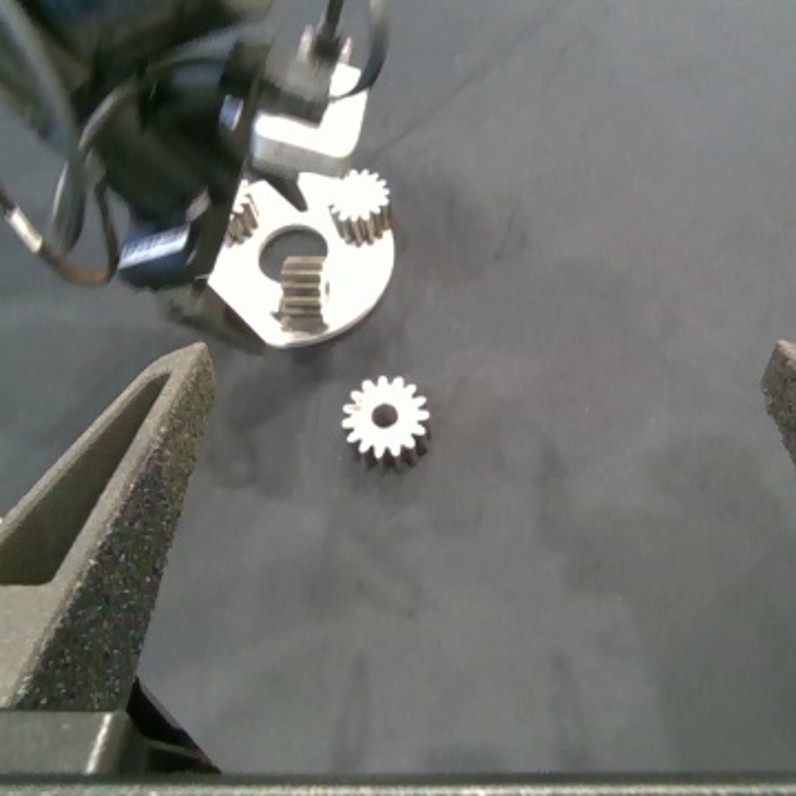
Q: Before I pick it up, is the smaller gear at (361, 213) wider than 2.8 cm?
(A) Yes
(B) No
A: A
